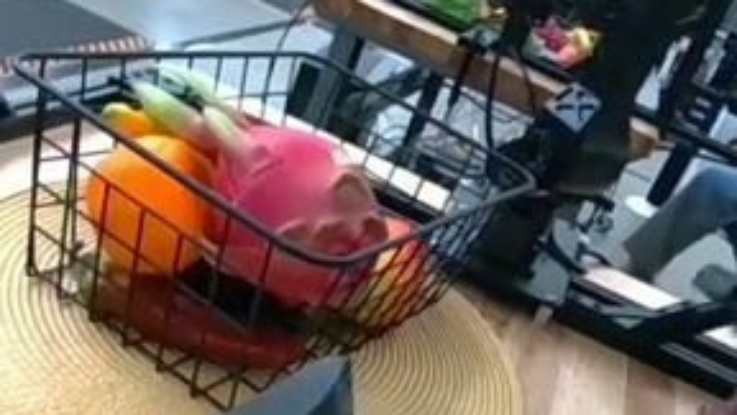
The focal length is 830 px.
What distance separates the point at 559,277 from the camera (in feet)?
2.298

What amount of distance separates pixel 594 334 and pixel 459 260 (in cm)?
13.4

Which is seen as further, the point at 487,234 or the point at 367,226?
the point at 487,234

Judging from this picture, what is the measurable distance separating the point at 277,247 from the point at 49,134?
0.351 m

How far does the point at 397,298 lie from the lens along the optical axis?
1.823 ft

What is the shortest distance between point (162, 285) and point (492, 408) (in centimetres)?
22.3

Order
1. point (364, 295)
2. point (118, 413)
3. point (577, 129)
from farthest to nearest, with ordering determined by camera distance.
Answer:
point (577, 129) → point (364, 295) → point (118, 413)

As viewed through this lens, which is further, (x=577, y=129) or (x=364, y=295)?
(x=577, y=129)

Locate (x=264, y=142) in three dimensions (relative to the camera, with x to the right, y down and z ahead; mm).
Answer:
(-55, -35, 477)

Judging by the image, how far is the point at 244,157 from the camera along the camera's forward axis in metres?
0.462

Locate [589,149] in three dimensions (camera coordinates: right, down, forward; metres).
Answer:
(0.176, -0.045, 0.640)

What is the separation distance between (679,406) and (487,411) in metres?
0.197

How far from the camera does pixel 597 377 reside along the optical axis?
0.624 m

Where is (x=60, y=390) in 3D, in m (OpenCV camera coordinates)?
(-0.151, 0.092, 0.435)

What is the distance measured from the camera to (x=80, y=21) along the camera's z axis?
11.628 ft

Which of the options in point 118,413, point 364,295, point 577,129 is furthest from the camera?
point 577,129

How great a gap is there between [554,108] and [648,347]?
0.216 meters

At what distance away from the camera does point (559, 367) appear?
2.037 feet

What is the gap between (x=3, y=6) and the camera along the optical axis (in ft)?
11.251

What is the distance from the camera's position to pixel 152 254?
453 millimetres

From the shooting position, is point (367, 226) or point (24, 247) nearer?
point (367, 226)

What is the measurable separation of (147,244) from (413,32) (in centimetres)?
128.1

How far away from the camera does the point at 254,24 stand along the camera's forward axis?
4358mm
